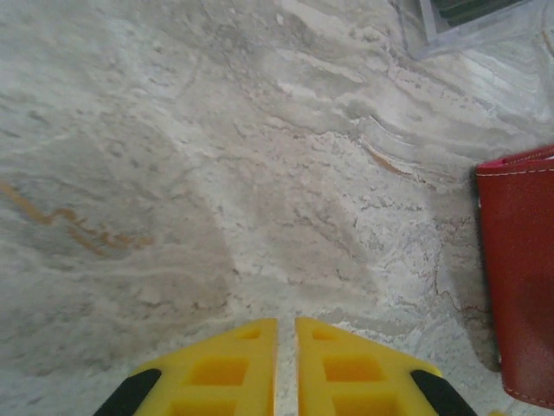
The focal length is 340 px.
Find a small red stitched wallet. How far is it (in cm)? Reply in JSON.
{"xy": [519, 277], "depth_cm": 13.6}
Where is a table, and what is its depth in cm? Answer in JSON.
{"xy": [216, 173], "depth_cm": 9.3}
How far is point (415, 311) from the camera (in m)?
0.132
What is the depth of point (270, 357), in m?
0.068
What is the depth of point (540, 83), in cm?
17.1
